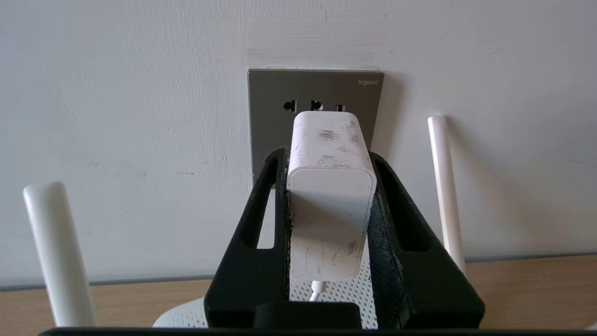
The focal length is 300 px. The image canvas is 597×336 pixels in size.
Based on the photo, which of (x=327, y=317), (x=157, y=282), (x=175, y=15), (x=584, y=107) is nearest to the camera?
(x=327, y=317)

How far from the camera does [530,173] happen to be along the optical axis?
25.2 centimetres

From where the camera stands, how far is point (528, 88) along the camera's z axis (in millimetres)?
212

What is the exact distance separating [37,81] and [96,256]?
157 millimetres

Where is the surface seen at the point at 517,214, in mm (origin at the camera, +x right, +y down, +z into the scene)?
(202, 39, 276)

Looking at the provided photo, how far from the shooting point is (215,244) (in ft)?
0.887

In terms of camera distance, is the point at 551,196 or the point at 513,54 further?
the point at 551,196

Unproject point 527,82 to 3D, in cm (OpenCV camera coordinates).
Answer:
(16.1, -6.3, 20.9)

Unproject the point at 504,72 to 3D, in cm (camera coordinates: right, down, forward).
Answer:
(14.1, -6.8, 20.4)

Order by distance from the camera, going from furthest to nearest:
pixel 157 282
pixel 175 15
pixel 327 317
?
1. pixel 157 282
2. pixel 175 15
3. pixel 327 317

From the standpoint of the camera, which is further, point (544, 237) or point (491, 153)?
point (544, 237)

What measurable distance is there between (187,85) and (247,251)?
149mm

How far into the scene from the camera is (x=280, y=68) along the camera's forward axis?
0.629 ft

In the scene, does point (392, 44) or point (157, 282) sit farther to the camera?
point (157, 282)

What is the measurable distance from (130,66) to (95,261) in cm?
18.8

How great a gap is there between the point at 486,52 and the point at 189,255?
11.14 inches

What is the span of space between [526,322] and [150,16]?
363 millimetres

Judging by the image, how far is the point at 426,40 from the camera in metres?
0.189

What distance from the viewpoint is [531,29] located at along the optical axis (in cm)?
19.2

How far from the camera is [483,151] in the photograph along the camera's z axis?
23.6 cm

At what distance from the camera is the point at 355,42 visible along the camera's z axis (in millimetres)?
186

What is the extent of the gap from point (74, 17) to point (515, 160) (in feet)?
1.054

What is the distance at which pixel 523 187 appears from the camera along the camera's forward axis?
0.259 meters
